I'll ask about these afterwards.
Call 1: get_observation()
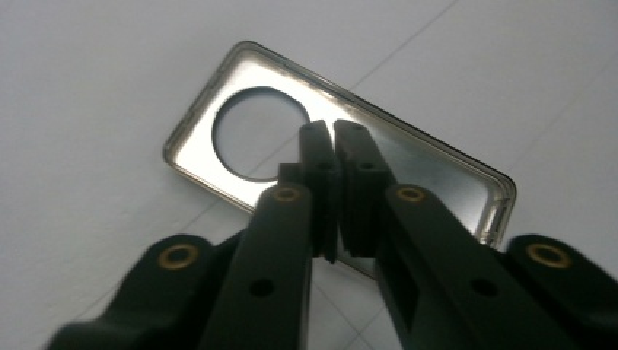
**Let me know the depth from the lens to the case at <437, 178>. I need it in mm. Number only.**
168

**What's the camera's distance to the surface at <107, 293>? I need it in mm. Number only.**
146

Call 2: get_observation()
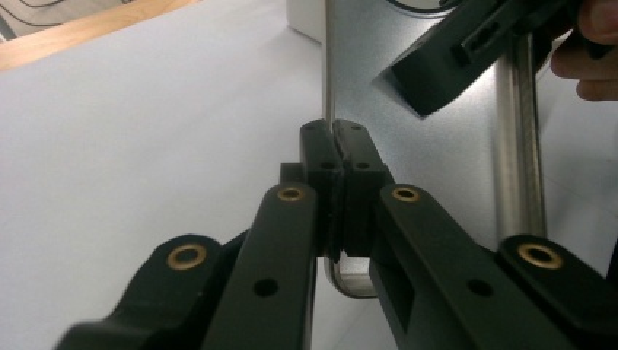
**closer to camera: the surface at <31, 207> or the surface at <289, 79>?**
surface at <31, 207>

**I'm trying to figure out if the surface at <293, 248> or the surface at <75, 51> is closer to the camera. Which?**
surface at <293, 248>

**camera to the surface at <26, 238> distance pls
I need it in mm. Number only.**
208

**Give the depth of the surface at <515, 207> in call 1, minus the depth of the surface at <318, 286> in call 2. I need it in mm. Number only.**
-33

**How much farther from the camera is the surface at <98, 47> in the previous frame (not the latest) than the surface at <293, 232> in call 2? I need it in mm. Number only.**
109

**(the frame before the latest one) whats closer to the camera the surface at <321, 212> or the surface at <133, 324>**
surface at <133, 324>

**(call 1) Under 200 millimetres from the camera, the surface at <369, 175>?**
yes

